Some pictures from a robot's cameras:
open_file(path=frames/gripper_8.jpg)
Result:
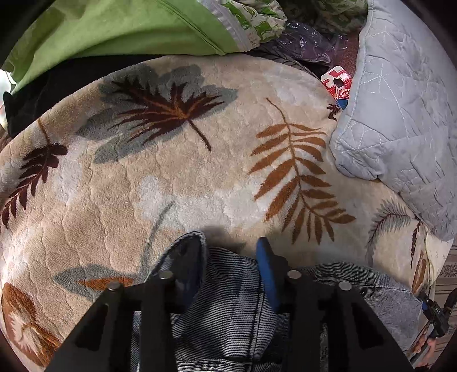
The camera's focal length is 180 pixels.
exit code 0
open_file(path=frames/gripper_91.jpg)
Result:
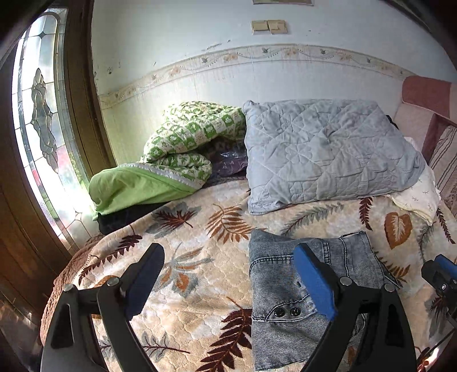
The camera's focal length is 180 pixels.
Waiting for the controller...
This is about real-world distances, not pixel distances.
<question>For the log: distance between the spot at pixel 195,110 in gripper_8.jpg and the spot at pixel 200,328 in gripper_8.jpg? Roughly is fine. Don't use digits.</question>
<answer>Nineteen centimetres.</answer>
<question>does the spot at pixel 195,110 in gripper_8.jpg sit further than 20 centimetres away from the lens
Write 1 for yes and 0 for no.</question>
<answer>0</answer>
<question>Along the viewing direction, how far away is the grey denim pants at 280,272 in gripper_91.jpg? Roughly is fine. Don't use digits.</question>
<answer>Twenty-five centimetres.</answer>
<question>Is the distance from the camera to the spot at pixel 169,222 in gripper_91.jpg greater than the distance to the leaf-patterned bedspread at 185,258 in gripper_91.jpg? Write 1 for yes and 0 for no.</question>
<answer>1</answer>
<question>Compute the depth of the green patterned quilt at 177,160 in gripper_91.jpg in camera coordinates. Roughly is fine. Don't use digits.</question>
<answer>Fifty-four centimetres.</answer>
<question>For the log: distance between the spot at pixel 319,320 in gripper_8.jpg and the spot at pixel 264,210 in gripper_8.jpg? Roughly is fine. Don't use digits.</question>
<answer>Ten centimetres.</answer>
